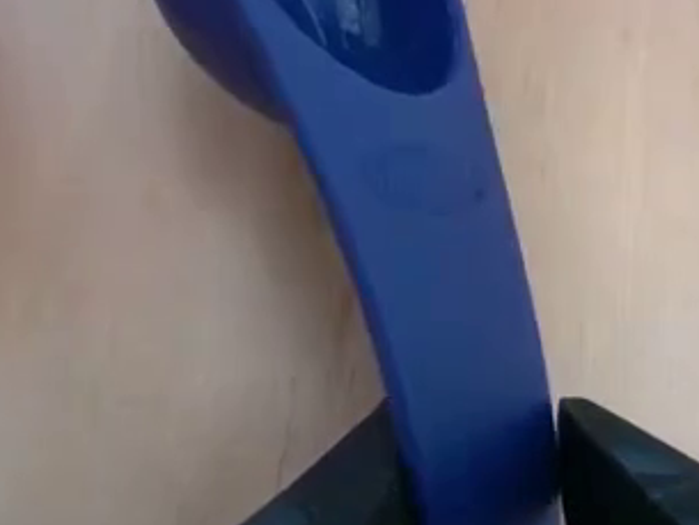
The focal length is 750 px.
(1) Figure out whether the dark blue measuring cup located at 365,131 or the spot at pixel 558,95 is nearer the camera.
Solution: The dark blue measuring cup located at 365,131.
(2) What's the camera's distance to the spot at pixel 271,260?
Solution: Approximately 0.120 m.
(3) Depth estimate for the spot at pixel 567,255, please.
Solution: Approximately 0.124 m.
